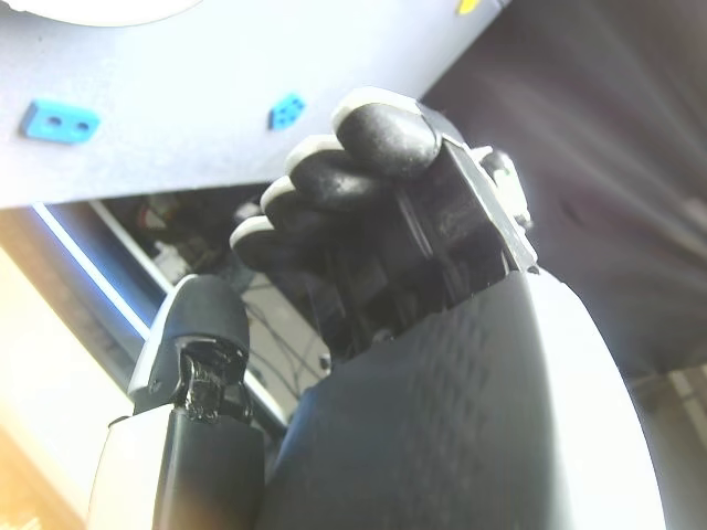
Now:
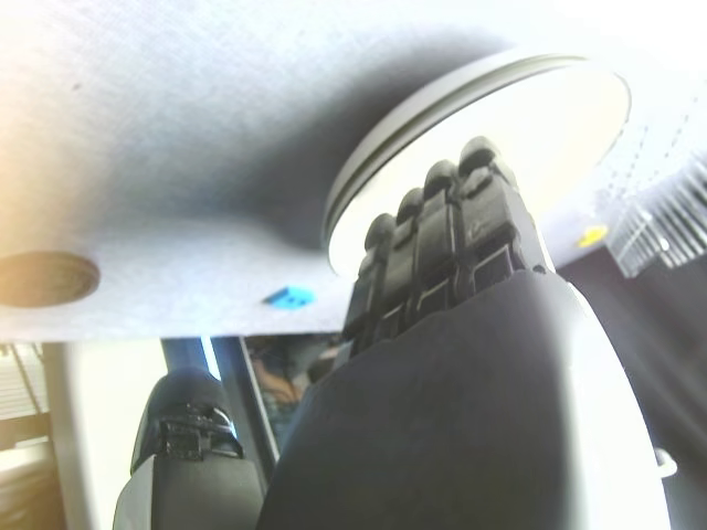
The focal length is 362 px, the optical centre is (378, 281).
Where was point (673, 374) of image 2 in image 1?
[591, 150]
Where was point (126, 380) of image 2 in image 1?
[12, 320]
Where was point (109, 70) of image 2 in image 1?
out of view
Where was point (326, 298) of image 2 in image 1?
[162, 143]
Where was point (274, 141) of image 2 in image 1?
out of view
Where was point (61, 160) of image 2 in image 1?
out of view
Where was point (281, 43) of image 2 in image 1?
out of view
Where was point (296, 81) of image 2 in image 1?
out of view
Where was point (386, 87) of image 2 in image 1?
out of view
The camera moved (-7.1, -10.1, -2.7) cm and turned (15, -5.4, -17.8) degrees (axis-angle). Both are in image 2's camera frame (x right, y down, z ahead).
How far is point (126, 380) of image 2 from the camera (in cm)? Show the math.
In image 1: (12, 320)
Lens distortion: too large to triangulate
Depth ≈ 47.8 cm
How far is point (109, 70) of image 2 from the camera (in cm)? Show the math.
In image 1: out of view, so can't triangulate
Depth ≈ 10.8 cm
